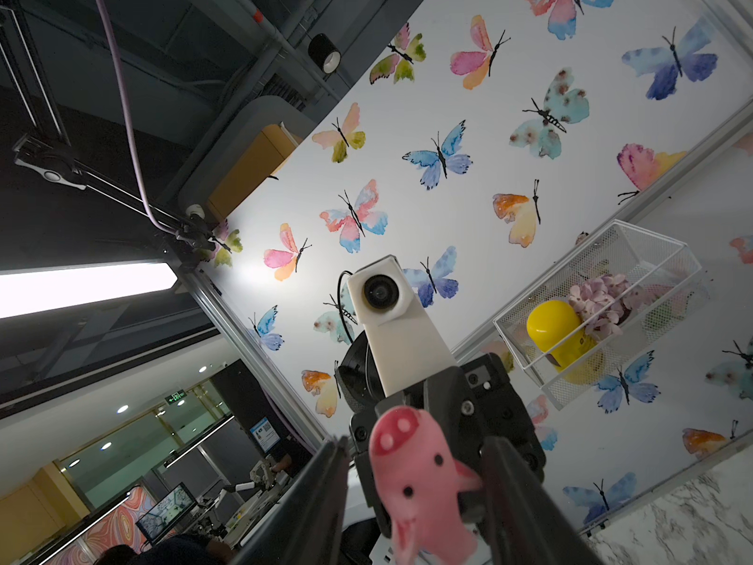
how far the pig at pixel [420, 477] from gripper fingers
1.2 cm
